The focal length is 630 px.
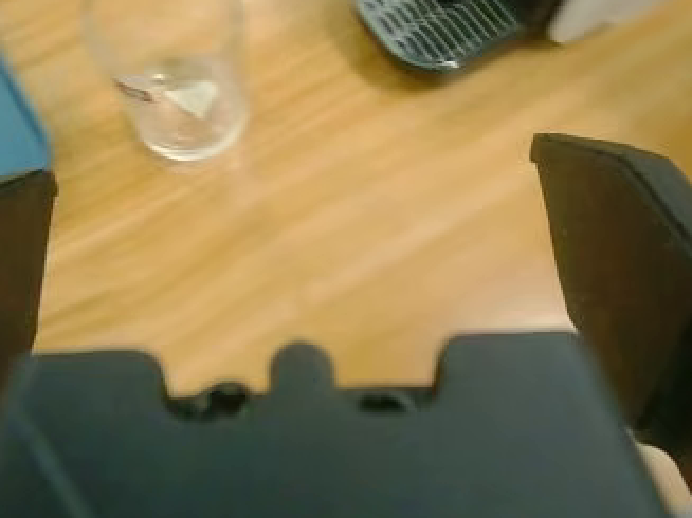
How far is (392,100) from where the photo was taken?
1.178 feet

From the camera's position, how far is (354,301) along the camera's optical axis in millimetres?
322

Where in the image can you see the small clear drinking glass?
[164,58]

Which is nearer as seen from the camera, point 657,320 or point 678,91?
point 657,320

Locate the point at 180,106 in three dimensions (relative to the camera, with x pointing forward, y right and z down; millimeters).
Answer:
(292, -79, -73)

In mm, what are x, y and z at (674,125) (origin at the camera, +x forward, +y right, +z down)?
(368, 185, -76)

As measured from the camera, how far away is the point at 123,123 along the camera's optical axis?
34.1 cm

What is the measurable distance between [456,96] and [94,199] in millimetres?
211

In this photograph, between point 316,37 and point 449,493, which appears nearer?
point 449,493

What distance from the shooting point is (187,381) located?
11.93 inches

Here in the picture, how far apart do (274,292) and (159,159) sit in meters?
0.099

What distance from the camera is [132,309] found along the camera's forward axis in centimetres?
31.0

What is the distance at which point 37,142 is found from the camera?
1.087 ft

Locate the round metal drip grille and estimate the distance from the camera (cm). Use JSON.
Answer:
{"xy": [432, 28], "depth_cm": 34.7}

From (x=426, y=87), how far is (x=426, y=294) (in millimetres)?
123

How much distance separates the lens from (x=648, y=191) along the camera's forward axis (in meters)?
0.091

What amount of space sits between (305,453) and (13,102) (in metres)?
0.358

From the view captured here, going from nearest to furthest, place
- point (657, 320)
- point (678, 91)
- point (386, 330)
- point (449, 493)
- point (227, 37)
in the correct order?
1. point (449, 493)
2. point (657, 320)
3. point (227, 37)
4. point (386, 330)
5. point (678, 91)

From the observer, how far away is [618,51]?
381 mm
